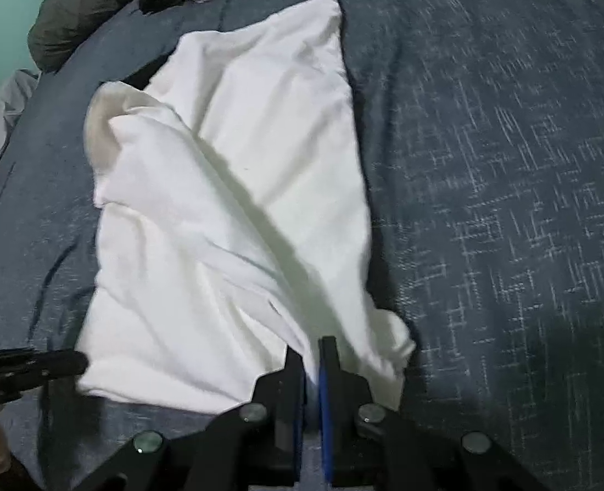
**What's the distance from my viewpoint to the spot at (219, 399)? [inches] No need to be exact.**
6

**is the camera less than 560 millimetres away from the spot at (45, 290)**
yes

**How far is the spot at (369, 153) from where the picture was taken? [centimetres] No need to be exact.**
19

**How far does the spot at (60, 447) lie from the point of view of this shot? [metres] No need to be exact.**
0.22

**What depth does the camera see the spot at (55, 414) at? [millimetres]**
239

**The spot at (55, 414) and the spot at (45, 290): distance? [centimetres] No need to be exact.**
17

